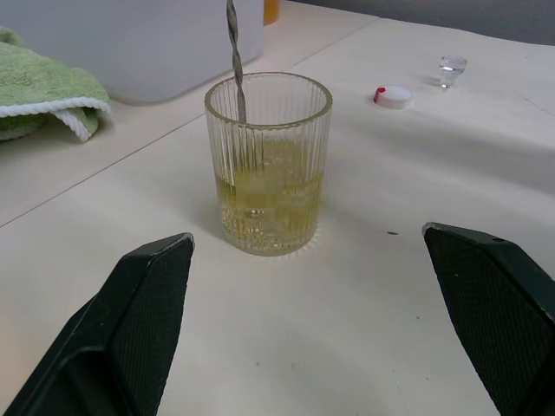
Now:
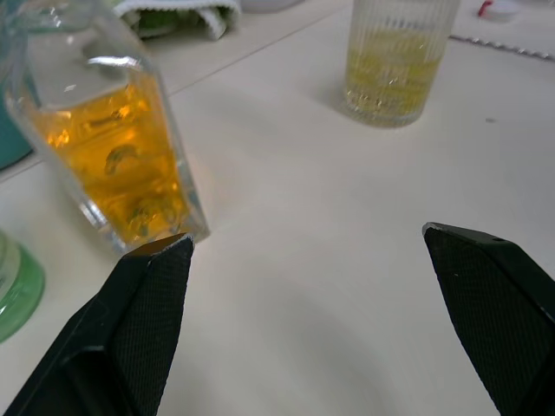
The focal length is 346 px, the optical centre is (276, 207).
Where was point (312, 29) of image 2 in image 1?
[200, 123]
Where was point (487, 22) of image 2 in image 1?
[383, 108]
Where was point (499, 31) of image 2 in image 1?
[395, 118]
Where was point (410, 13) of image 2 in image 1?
[272, 133]
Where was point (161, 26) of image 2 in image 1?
[12, 129]
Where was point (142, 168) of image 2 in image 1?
out of view
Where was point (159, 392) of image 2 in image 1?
on the gripper
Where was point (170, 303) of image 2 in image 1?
on the gripper
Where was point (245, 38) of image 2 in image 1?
[120, 138]
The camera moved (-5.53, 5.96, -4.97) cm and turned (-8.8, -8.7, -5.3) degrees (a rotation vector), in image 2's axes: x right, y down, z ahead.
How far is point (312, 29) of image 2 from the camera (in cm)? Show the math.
Match in image 1: (200, 123)
Lens distortion: small
With the camera's turn undone = (200, 123) rotated by (8.8, 8.7, 5.3) degrees = (262, 62)
Disparity in x = 262 - 312 = -50 px
Pixels from centre = 262 - 276 = -14 px
Depth = (focal length × move right - pixels from centre × move ahead) / disparity = (346 × (-5.53) - (-14) × (-4.97)) / (-50) = (-1913.38 - 69.58) / (-50) = -1982.96 / (-50) = 39.7 cm
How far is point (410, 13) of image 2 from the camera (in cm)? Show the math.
Match in image 1: (272, 133)
Lens distortion: small
With the camera's turn undone = (272, 133) rotated by (8.8, 8.7, 5.3) degrees = (336, 76)
Disparity in x = 336 - 410 = -74 px
Pixels from centre = 336 - 276 = 60 px
Depth = (focal length × move right - pixels from centre × move ahead) / disparity = (346 × (-5.53) - 60 × (-4.97)) / (-74) = (-1913.38 - (-298.2)) / (-74) = -1615.18 / (-74) = 21.8 cm
